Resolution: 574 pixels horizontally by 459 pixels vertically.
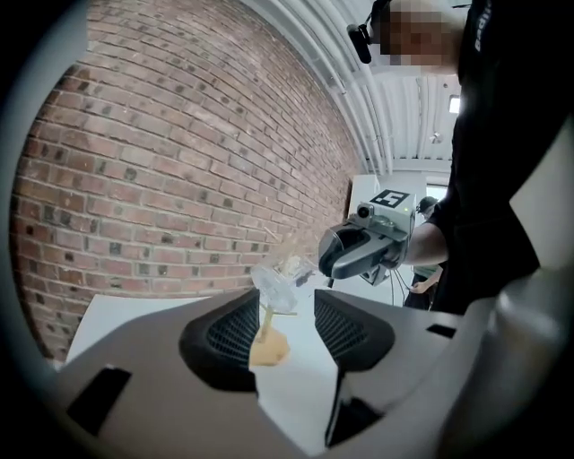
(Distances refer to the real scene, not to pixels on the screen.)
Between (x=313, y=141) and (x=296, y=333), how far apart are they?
1134 mm

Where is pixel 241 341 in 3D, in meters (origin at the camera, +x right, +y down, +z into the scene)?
(-0.030, 0.075, 0.071)

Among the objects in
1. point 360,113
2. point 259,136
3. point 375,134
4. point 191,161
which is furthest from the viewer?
point 375,134

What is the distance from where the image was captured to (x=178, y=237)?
39.3cm

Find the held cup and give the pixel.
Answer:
(280,281)

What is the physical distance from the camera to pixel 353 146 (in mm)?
1624

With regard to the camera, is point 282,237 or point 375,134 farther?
point 375,134

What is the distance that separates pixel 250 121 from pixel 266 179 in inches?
11.43

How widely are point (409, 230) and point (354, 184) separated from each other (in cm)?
155.8

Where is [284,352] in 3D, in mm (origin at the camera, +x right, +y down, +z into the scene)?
(-8, 344, 291)

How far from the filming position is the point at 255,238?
0.647 m

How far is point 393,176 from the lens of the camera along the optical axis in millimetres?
2201

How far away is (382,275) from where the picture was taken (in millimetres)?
195

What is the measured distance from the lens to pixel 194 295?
44.5 centimetres

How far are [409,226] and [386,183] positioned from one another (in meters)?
2.888

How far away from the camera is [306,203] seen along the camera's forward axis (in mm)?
926

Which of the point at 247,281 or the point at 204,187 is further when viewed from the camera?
the point at 247,281

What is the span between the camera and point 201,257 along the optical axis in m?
0.462
